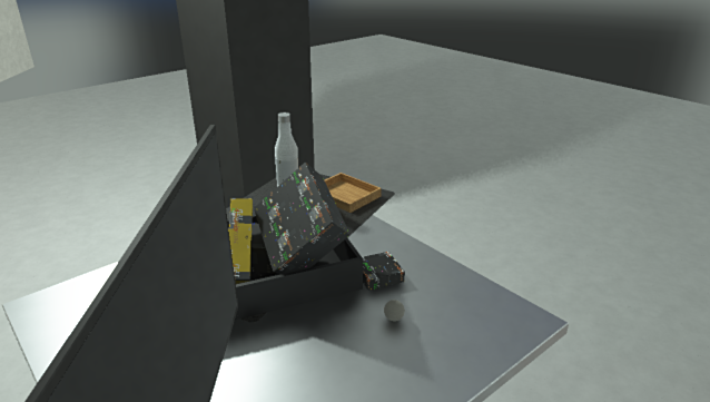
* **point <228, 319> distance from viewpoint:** 84.7 centimeters
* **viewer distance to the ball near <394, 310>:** 101.9 centimeters
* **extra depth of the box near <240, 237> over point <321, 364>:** 15.8 centimeters
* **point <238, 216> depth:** 112.7 centimeters
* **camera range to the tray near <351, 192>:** 151.5 centimeters
